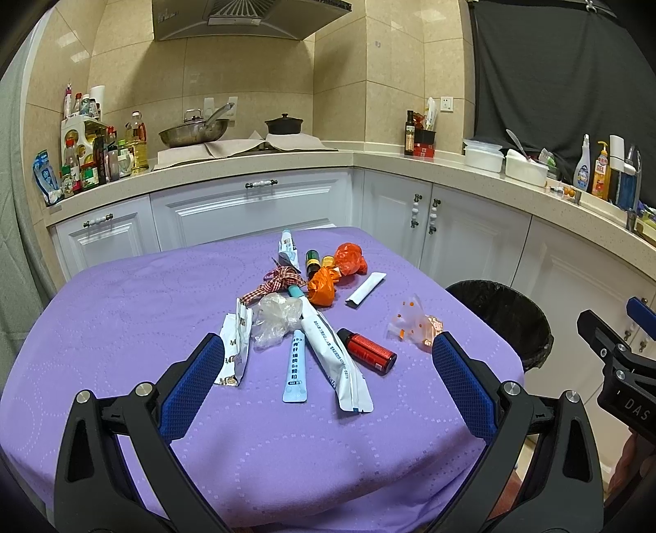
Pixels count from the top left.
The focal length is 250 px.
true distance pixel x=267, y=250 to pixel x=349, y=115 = 0.97 m.
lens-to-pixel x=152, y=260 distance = 0.46 m.
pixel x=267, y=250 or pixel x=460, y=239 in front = Pixel x=267, y=250.
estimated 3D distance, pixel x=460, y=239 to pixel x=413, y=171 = 0.27 m.
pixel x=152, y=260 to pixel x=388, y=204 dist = 0.81 m.
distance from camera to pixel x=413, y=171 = 0.77 m.
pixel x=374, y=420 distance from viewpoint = 0.20 m.
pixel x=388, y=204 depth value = 0.93 m.
